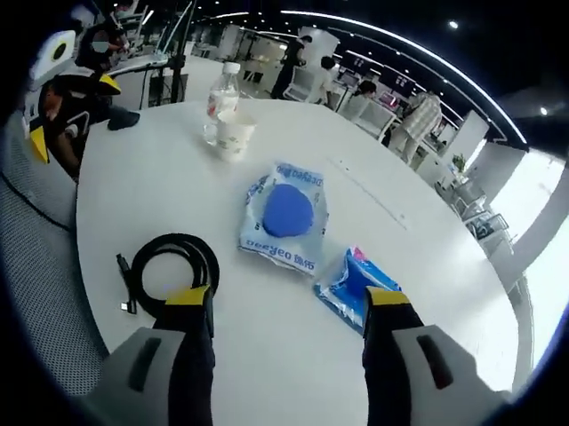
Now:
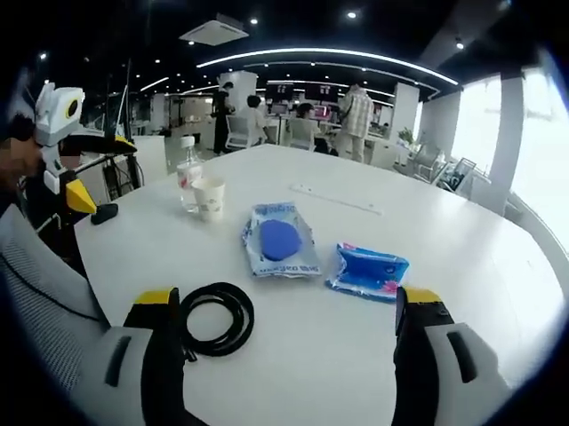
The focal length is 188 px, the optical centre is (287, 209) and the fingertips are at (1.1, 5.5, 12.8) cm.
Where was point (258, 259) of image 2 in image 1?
[253, 226]
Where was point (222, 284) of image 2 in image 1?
[197, 239]
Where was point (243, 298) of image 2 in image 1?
[212, 264]
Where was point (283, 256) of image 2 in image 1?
[282, 234]
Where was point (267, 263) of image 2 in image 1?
[260, 234]
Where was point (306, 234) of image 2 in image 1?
[321, 218]
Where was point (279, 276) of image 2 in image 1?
[264, 258]
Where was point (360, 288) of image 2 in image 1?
[349, 311]
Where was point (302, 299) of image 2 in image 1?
[281, 295]
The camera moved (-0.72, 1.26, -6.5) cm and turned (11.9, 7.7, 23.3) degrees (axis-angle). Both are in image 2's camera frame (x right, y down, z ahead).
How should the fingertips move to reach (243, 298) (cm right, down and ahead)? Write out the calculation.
Match in image 1: (212, 264)
Lens distortion: small
Corrected for the turn = (212, 264) rotated by (-11.9, -7.7, -23.3) degrees = (214, 350)
Disparity in y = 350 - 298 = 52 px
Pixels from centre = 350 - 209 = 141 px
Depth = (focal length * move down - pixels from centre * move ahead) / disparity = (188 * 1.26 - 141 * (-6.5)) / 52 = (236.88 - (-916.5)) / 52 = 1153.38 / 52 = 22.2 cm
Right of the camera ~ -5.8 cm
Down from the camera ~ 11.8 cm
Offset = (right, down, depth) - fingertips = (-5.8, 11.8, 22.2) - (1.1, 5.5, 12.8) = (-6.9, 6.3, 9.4) cm
Between the fingers? no
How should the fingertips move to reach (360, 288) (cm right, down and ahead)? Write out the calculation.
Match in image 1: (349, 311)
Lens distortion: large, but it mostly cancels out here
Corrected for the turn = (349, 311) rotated by (-11.9, -7.7, -23.3) degrees = (374, 328)
Disparity in y = 328 - 288 = 40 px
Pixels from centre = 328 - 209 = 119 px
Depth = (focal length * move down - pixels from centre * move ahead) / disparity = (188 * 1.26 - 119 * (-6.5)) / 40 = (236.88 - (-773.5)) / 40 = 1010.38 / 40 = 25.3 cm
Right of the camera ~ 11.1 cm
Down from the camera ~ 12.1 cm
Offset = (right, down, depth) - fingertips = (11.1, 12.1, 25.3) - (1.1, 5.5, 12.8) = (10.0, 6.6, 12.5) cm
Between the fingers? no
